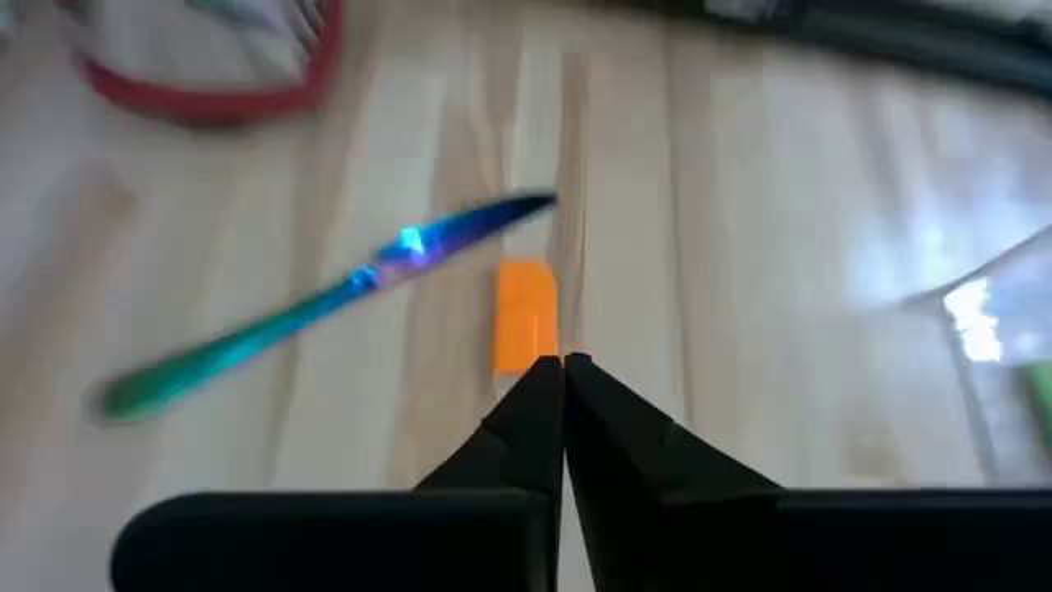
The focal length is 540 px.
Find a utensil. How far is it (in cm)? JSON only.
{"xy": [311, 308], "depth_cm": 24.8}
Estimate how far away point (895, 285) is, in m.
0.316
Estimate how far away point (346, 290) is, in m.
0.255
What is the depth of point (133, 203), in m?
0.252
